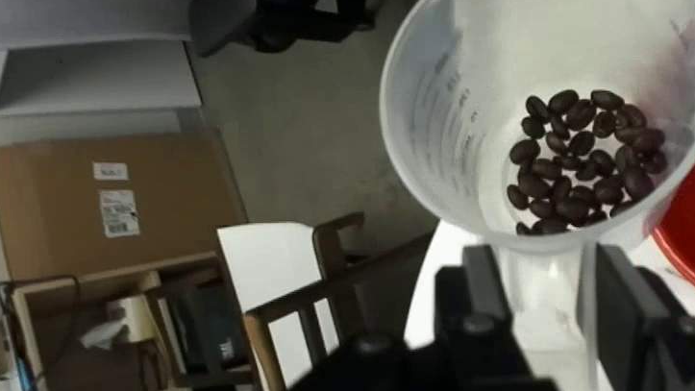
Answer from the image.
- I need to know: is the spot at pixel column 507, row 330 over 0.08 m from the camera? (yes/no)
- Yes
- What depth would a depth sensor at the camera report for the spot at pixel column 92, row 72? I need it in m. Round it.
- 2.5 m
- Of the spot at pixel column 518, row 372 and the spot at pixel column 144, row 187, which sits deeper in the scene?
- The spot at pixel column 144, row 187
